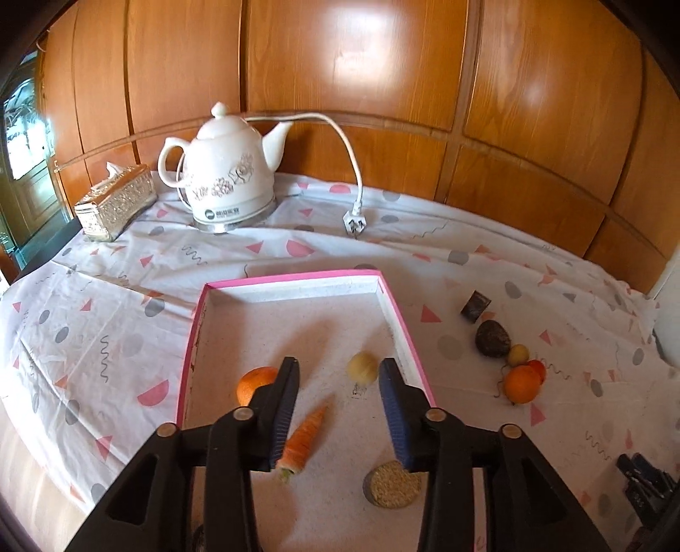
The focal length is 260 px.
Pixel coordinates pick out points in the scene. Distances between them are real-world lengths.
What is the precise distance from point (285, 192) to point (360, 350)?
1.118ft

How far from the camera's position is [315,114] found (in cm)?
34.5

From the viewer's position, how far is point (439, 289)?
1.004ft

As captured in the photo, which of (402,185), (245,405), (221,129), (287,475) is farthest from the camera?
(402,185)

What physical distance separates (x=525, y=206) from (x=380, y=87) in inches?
13.06

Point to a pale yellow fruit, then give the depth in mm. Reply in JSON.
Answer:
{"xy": [361, 368], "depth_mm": 215}

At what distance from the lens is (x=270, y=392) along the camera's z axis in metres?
0.087

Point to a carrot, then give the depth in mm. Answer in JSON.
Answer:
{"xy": [304, 437], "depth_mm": 163}

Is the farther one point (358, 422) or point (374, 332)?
point (374, 332)

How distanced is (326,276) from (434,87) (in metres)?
0.348

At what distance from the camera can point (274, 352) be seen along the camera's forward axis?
0.228 meters

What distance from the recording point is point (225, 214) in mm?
355

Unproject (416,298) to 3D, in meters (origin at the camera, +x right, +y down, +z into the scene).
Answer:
(0.090, 0.003, 0.291)

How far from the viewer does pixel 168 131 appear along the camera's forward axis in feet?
1.408

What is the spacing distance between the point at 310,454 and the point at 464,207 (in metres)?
0.454

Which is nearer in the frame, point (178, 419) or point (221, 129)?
point (178, 419)

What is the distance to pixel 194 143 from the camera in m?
0.298

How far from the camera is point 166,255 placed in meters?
0.326

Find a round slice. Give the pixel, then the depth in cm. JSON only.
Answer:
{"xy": [393, 489], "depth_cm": 12.8}

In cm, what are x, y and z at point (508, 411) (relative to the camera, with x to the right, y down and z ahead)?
(16.7, 11.3, 19.7)
